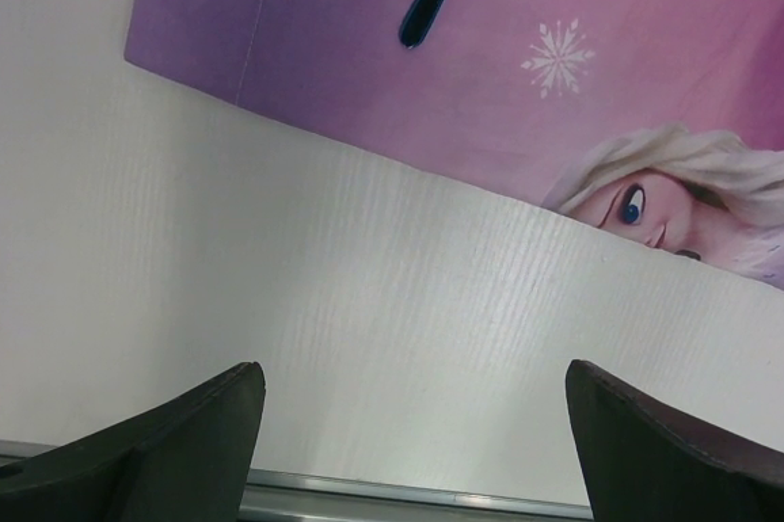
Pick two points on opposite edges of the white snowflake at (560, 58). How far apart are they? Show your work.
Actual size ≈ 2.7 cm
Opposite edges: (530, 45), (581, 68)
Apparent size = √((581 - 530)² + (68 - 45)²) = 56 px
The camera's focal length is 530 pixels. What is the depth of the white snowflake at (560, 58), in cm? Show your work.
Distance = focal length × actual size / apparent size = 530 × 2.7 / 56 = 25.6 cm
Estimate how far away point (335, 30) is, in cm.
23.2
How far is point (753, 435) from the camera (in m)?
0.353
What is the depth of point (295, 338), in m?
0.282
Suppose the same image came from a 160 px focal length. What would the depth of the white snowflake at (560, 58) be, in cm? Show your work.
Distance = focal length × actual size / apparent size = 160 × 2.7 / 56 = 7.7 cm
